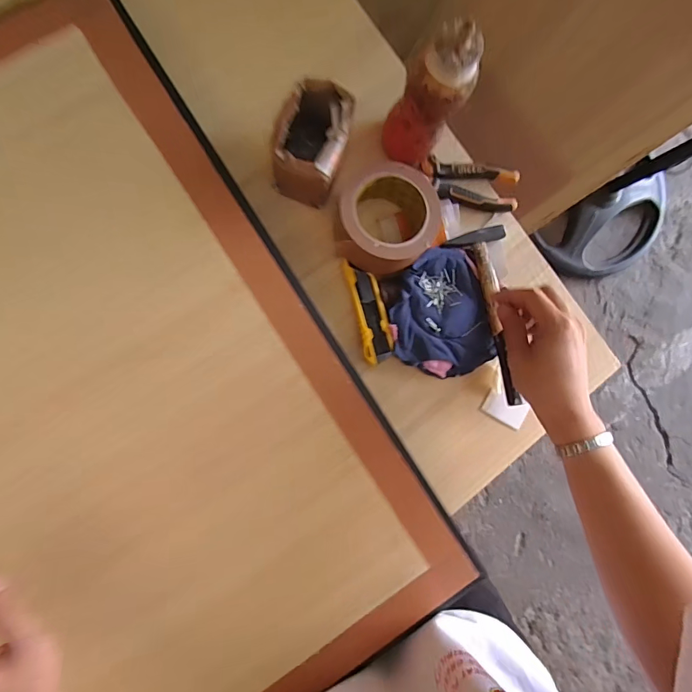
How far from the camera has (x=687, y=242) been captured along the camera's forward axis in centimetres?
137.6

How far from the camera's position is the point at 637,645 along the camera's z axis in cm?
33.4

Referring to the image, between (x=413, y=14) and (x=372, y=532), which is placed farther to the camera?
(x=413, y=14)

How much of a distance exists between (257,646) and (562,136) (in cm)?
103.1

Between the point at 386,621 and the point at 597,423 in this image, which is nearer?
the point at 597,423

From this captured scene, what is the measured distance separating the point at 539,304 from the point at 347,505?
28.1cm

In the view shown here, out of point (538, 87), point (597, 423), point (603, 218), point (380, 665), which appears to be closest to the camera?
point (597, 423)

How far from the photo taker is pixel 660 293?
1.350 metres

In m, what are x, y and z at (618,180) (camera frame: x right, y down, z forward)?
(0.765, -0.464, 1.202)

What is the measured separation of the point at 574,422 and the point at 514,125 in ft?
2.672

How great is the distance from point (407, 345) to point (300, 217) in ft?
0.613

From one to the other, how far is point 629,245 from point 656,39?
0.759 metres

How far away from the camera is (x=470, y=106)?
0.968 m

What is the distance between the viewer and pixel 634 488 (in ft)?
1.189

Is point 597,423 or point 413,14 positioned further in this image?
point 413,14

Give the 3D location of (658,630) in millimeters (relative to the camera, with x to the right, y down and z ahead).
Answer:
(238, 216, 325)

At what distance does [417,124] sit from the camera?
41.8cm

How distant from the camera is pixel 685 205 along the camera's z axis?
4.507 feet

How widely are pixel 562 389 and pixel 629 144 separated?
699mm

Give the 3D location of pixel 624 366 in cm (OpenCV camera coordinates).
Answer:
(88.1, 6.4, 135.3)

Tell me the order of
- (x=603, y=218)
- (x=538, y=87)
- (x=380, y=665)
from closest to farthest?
(x=380, y=665), (x=538, y=87), (x=603, y=218)

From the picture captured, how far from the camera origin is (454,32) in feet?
1.101

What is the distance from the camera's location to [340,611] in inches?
17.96
